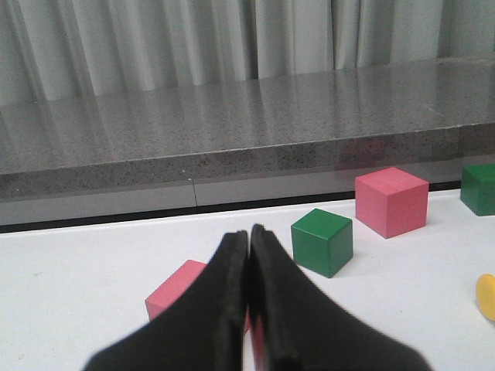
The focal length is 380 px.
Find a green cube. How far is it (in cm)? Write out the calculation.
Pixel: (322, 233)
Endpoints: (292, 232), (352, 252)
Size in pixels = sqrt((352 - 292)^2 + (252 - 232)^2) = 63 px
Actual size ≈ 7.2 cm
Distance from the camera = focal length * actual size / size in pixels = 380 * 7.2 / 63 = 43.4 cm
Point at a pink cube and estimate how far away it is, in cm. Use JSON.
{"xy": [390, 195], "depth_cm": 43.8}
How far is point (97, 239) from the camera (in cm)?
53.3
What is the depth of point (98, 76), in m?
1.125
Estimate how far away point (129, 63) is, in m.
1.141
